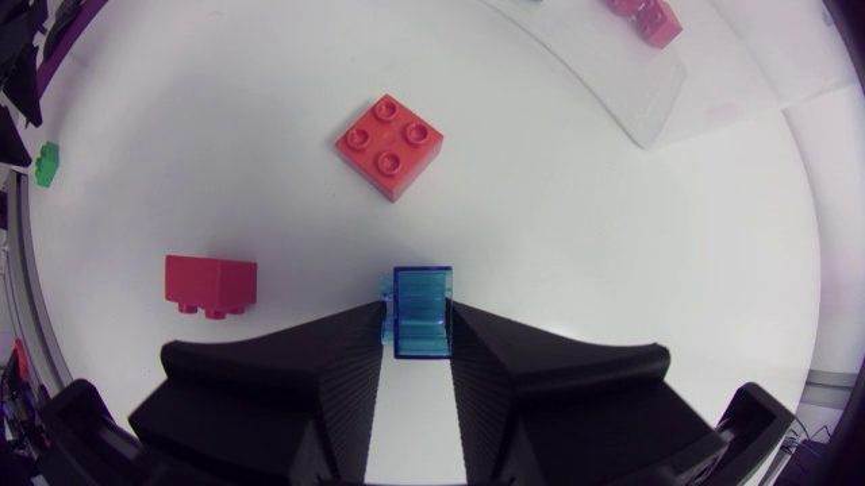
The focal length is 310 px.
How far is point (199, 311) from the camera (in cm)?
12.1
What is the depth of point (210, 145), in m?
0.132
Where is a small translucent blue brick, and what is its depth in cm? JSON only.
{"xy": [422, 293], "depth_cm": 10.5}
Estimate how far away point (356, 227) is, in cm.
13.1
